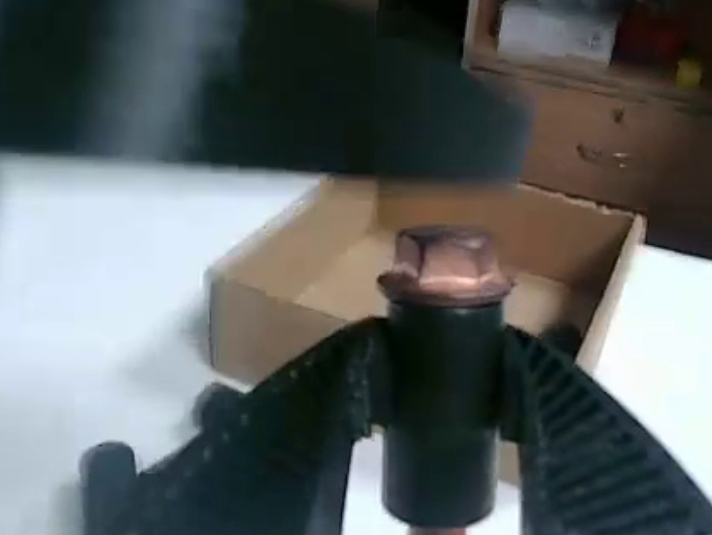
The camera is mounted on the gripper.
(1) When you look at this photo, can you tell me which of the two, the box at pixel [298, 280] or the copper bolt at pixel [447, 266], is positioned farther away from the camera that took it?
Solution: the box
